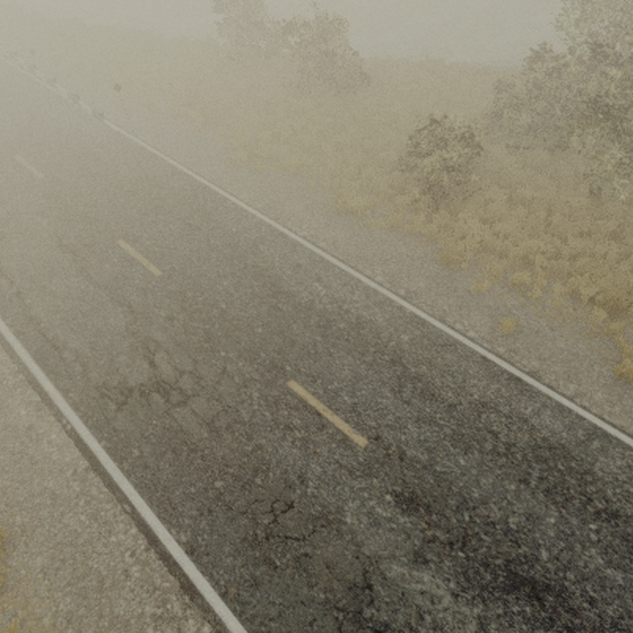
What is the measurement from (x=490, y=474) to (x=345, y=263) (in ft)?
22.6

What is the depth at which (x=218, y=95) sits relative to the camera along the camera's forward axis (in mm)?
22239

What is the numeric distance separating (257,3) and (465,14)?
13870 millimetres

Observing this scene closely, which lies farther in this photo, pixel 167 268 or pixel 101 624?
pixel 167 268

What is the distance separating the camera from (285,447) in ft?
32.2

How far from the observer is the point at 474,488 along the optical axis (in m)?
8.89

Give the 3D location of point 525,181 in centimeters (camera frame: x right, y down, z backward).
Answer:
(687, -439, -1606)

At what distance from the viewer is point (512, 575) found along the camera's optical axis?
7835 millimetres

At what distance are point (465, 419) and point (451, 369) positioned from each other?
4.33ft

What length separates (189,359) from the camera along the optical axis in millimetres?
11576

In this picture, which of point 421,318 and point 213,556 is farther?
point 421,318

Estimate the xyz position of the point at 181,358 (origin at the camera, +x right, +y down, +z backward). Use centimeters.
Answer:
(-299, 95, -1163)

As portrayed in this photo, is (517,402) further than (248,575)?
Yes

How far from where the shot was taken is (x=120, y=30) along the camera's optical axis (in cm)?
2887

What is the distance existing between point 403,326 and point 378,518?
4.70 metres

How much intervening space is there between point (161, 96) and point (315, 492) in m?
19.8

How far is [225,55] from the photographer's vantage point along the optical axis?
25.0m

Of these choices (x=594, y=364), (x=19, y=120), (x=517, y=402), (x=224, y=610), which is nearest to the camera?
(x=224, y=610)

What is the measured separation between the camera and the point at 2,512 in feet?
31.8

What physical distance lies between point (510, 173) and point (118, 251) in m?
12.1

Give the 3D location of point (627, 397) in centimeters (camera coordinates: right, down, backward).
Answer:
(665, 173, -1025)

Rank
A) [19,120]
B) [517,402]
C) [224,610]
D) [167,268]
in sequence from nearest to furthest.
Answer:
1. [224,610]
2. [517,402]
3. [167,268]
4. [19,120]

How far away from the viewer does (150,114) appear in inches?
839
